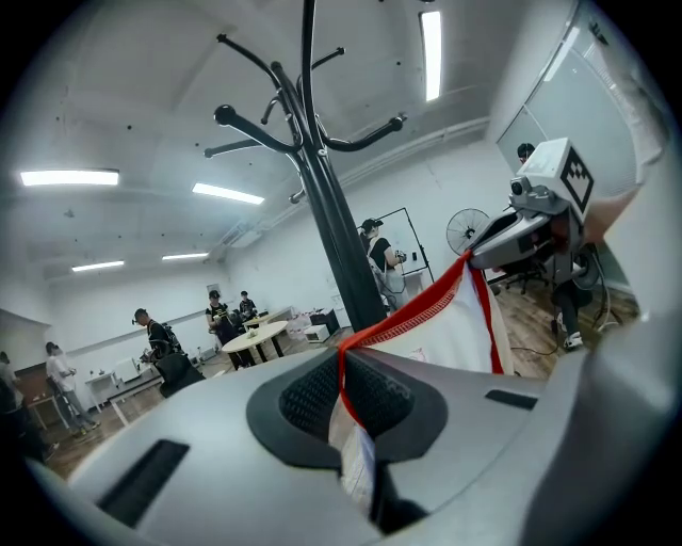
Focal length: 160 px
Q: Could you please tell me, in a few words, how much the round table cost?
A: Sorry, the photo can't show that.
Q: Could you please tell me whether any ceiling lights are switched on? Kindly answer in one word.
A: Yes
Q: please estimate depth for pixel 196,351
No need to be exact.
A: That's 3.5 m.
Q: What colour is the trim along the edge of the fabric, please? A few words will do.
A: It's red.
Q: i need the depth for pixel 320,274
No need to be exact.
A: The camera is 3.6 m from pixel 320,274.
